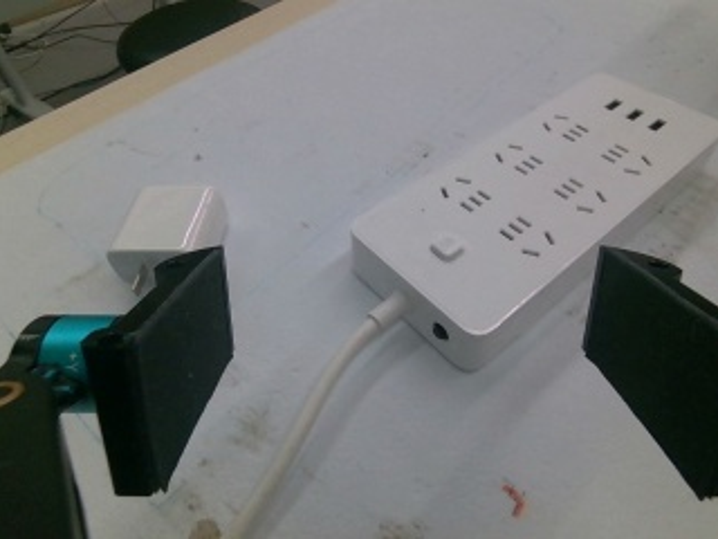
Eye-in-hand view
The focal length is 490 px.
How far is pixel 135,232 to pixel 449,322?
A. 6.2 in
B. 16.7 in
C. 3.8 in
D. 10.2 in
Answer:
A. 6.2 in
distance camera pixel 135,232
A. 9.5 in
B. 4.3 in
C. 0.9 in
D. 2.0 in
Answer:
A. 9.5 in
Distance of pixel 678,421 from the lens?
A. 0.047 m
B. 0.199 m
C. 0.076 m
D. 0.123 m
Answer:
C. 0.076 m
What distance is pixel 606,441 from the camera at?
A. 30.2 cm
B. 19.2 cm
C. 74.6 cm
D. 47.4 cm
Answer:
B. 19.2 cm
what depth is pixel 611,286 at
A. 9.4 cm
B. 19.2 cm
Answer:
A. 9.4 cm
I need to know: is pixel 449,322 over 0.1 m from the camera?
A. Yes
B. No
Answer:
A. Yes
